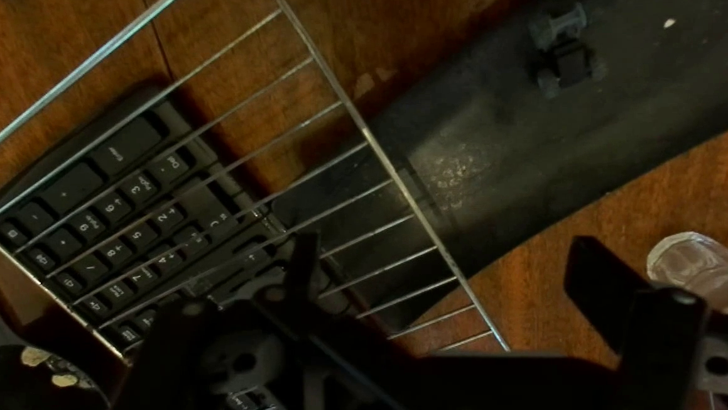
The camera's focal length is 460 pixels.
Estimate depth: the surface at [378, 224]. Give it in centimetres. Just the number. 24.6
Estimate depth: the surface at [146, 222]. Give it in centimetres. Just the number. 23.8
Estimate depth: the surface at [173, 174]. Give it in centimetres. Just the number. 22.5
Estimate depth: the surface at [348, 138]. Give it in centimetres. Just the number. 23.1
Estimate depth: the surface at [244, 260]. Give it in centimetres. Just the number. 24.9
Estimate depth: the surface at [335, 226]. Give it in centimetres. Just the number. 24.8
